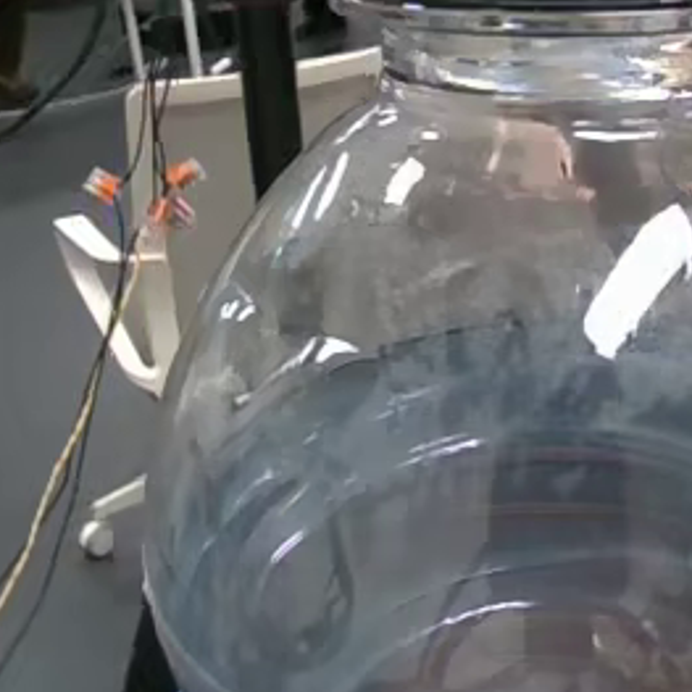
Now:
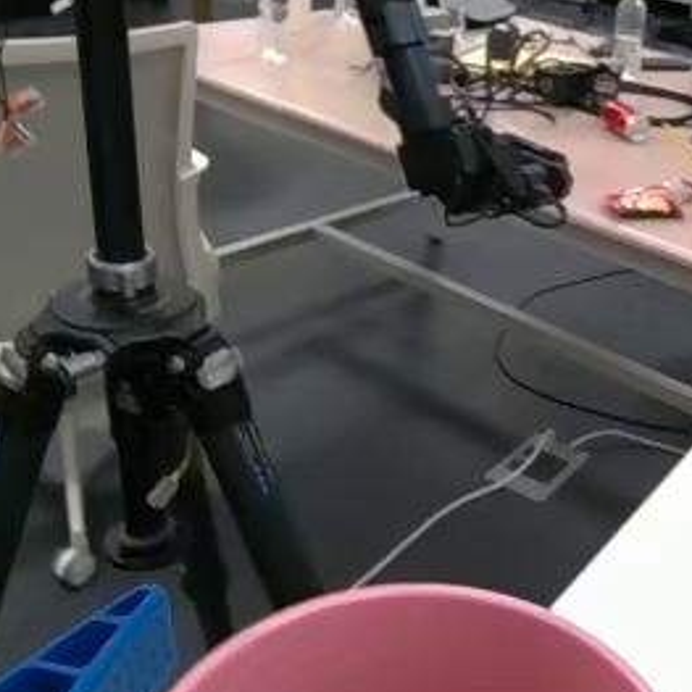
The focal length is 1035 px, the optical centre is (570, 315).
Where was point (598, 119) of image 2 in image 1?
out of view
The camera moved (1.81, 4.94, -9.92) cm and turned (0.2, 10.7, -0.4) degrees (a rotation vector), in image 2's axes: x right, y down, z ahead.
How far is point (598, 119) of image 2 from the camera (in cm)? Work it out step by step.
In image 1: out of view, so can't triangulate
Depth ≈ 204.4 cm
